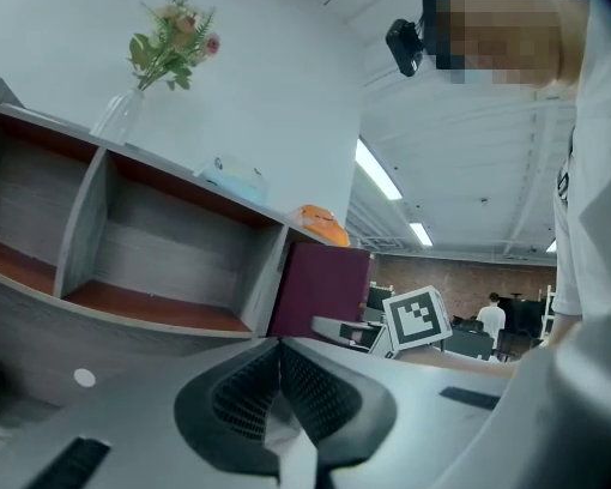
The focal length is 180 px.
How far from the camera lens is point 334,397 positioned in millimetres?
64

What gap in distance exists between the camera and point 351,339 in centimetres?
23.7

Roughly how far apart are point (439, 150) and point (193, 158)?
2.572 meters

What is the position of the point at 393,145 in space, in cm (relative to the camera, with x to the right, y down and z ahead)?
(111.3, -121.1, 201.0)

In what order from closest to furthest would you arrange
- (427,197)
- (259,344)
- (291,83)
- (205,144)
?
(259,344), (205,144), (291,83), (427,197)

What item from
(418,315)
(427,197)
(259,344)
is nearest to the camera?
(259,344)

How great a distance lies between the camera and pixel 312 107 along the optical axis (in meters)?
0.568

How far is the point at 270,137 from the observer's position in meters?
0.457

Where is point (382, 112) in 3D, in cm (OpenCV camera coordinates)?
(84.0, -136.9, 160.3)

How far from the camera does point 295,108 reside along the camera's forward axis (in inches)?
20.29

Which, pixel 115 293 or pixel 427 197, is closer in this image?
pixel 115 293

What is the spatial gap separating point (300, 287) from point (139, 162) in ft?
1.069

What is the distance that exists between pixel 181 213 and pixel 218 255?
0.121m

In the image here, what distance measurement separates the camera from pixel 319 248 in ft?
1.082

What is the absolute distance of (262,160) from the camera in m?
0.445

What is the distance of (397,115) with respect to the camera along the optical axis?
5.235 ft

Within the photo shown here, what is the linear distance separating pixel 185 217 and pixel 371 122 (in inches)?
86.91

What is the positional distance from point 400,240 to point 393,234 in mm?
264

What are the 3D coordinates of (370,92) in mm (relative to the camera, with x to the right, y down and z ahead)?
(670, -1450, 1425)

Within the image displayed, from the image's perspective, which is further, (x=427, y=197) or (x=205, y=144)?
(x=427, y=197)

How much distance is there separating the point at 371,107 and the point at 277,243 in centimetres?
203.6

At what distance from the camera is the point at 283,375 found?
0.096m
